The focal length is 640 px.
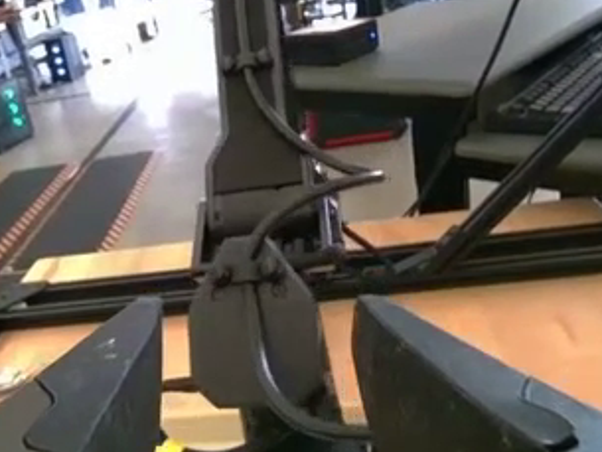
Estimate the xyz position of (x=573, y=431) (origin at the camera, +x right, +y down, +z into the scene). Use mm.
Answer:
(27, 20, 68)

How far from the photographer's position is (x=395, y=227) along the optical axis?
80.7 centimetres

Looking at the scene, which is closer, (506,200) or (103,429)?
(103,429)

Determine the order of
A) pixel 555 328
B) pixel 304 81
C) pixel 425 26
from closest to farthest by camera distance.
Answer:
pixel 555 328
pixel 304 81
pixel 425 26

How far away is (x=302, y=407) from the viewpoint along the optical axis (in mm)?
307

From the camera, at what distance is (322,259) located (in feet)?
1.203

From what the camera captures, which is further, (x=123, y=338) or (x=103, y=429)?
(x=123, y=338)

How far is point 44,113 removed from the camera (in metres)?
4.911

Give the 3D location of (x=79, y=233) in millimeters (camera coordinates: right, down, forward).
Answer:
(-1006, 36, 2791)

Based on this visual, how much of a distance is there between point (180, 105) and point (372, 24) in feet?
12.377

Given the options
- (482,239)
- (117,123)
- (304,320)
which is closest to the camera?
(304,320)

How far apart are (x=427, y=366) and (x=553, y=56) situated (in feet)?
3.365

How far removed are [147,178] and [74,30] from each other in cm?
234.9

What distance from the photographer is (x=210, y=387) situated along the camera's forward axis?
294 mm

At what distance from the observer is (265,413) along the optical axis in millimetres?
320

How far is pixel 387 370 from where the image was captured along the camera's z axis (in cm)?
9.4

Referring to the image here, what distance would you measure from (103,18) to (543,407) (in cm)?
547.8

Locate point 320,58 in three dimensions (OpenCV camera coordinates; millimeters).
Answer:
(27, -269, 1041)

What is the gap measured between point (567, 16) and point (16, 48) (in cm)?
469.2

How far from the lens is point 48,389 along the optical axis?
68 millimetres

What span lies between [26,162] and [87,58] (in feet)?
5.166

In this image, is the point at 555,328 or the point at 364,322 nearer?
the point at 364,322

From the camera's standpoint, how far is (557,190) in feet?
2.713
